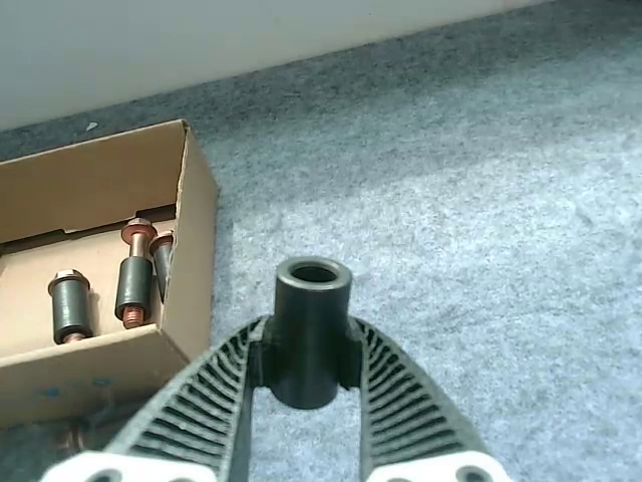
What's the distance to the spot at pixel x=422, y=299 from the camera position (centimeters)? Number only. 22.5
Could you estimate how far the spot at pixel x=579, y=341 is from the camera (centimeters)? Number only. 19.8
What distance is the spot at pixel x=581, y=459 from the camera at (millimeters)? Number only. 168
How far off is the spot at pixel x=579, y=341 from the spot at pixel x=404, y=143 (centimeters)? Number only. 16.9
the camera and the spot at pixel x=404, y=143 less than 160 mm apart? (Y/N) N
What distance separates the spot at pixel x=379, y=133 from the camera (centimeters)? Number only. 32.4
